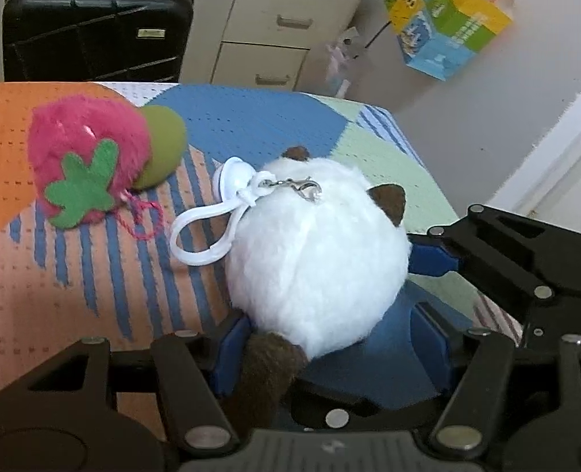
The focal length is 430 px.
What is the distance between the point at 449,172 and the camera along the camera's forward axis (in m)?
0.814

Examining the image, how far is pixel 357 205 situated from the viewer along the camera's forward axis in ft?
0.496

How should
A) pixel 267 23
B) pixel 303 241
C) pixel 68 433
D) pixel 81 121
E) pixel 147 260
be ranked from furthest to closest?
pixel 267 23 → pixel 147 260 → pixel 81 121 → pixel 303 241 → pixel 68 433

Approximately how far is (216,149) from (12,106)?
0.452 ft

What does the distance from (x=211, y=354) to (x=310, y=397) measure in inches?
1.73

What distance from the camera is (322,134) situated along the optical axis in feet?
1.005

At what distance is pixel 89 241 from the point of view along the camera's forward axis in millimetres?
192

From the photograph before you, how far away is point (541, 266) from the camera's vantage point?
0.506 ft

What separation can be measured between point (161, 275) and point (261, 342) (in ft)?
0.274

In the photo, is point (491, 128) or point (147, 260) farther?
point (491, 128)

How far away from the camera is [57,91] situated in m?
0.240

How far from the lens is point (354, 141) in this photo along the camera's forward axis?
316 millimetres

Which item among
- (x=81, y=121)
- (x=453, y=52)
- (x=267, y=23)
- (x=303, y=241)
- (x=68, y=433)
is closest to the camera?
(x=68, y=433)

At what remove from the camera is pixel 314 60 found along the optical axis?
3.586ft

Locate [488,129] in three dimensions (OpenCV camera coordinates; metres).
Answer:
(0.360, -0.195, 0.710)

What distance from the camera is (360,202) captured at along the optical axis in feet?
0.501

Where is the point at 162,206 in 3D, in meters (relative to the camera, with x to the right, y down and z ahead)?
(-0.068, -0.015, 0.220)

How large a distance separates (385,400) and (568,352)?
12.4 centimetres

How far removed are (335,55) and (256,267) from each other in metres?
1.023

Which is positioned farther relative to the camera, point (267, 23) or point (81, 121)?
point (267, 23)

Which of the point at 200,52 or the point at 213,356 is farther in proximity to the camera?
the point at 200,52

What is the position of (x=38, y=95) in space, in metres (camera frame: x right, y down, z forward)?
(-0.164, -0.087, 0.232)

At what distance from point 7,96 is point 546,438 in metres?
0.303
